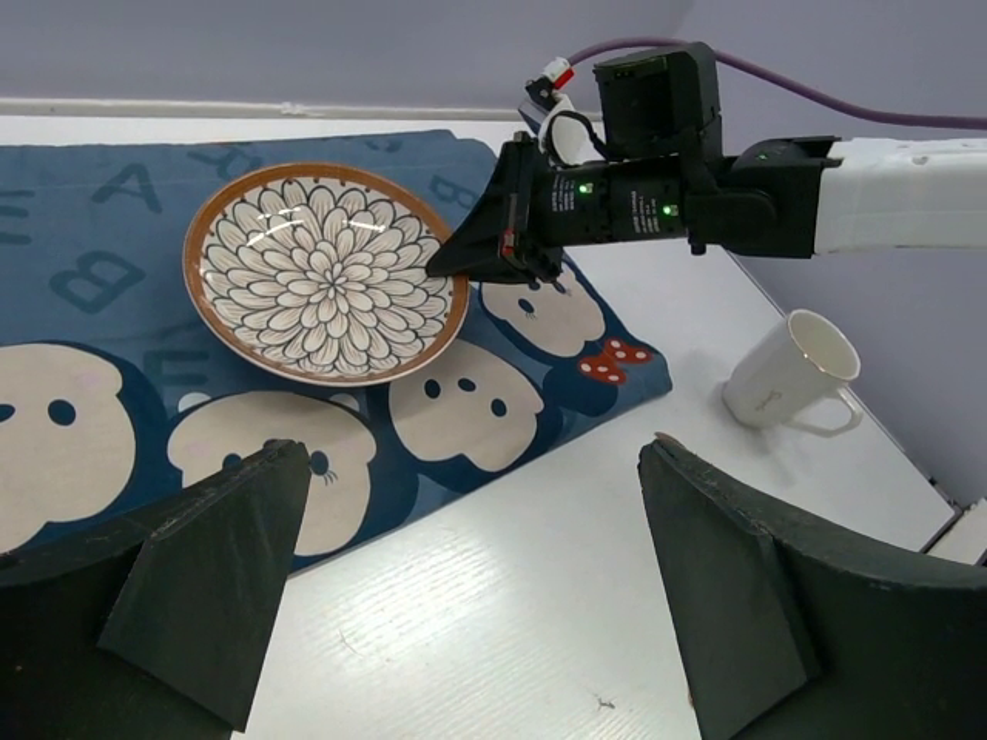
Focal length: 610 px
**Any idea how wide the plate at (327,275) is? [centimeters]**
Approximately 17.5 centimeters.

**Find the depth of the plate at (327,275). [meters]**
Approximately 0.465 meters.

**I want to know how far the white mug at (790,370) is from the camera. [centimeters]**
Approximately 55.2 centimeters.

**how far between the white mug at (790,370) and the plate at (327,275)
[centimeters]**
Approximately 41.6 centimeters.

